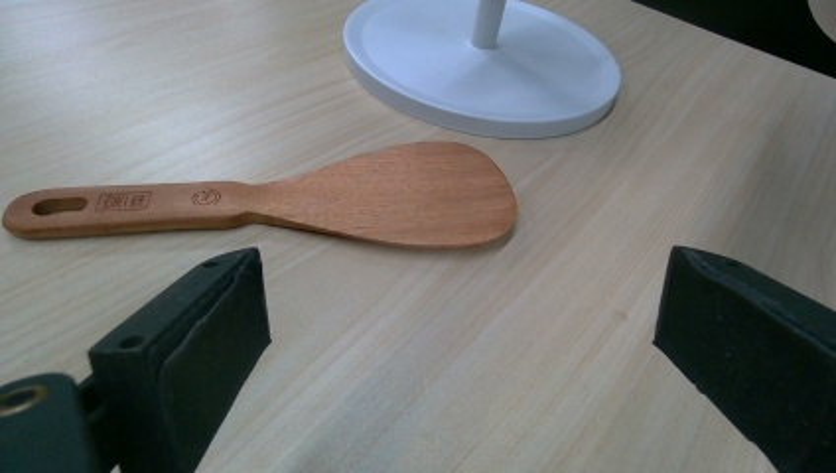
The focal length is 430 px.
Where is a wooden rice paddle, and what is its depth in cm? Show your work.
Location: (418, 194)
Edge pixels: (28, 195), (513, 195)
Size in pixels = 513 - 28 = 485 px
Real size ~ 21.8 cm
Distance = focal length * real size / size in pixels = 430 * 21.8 / 485 = 19.3 cm
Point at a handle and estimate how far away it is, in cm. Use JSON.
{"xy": [158, 207], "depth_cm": 18.4}
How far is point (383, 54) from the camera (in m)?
0.29
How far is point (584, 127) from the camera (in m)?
0.28
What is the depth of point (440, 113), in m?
0.26
